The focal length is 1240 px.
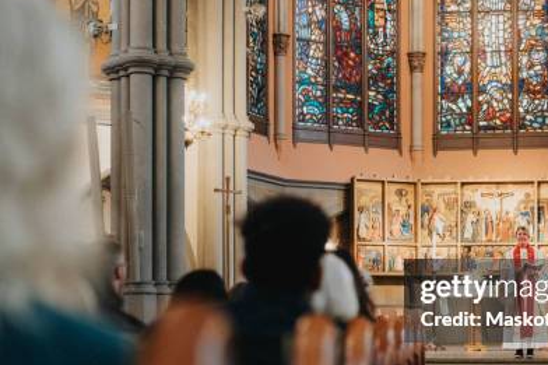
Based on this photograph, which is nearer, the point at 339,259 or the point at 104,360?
the point at 104,360

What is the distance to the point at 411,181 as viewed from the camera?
2402cm

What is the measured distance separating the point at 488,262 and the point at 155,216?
895 cm

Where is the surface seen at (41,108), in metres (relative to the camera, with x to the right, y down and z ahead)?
(-0.22, -0.07, 1.18)

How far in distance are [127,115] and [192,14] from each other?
7931 mm

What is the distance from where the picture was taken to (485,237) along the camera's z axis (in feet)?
78.1

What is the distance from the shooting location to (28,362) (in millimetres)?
1106

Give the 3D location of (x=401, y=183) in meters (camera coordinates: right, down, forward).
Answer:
(2.47, 0.03, 23.90)

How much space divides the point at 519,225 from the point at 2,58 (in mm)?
23271

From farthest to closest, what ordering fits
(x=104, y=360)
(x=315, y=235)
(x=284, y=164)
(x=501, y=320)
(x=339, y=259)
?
(x=284, y=164) → (x=501, y=320) → (x=339, y=259) → (x=315, y=235) → (x=104, y=360)

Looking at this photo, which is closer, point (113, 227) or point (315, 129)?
point (113, 227)

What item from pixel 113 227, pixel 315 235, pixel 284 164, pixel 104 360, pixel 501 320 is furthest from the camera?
pixel 284 164

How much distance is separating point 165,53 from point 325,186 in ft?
40.1

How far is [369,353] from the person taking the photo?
7.16 feet

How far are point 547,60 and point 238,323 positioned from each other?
75.8 ft

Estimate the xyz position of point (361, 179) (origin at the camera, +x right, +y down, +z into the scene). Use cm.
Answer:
(166, -5, 2356)

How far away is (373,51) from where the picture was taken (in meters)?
25.5

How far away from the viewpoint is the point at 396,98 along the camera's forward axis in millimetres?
25546

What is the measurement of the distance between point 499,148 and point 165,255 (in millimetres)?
14594

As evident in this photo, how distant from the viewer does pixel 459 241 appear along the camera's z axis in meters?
23.8

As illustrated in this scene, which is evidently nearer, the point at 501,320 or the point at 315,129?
the point at 501,320

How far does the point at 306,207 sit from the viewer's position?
11.5ft

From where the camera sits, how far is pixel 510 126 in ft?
82.8
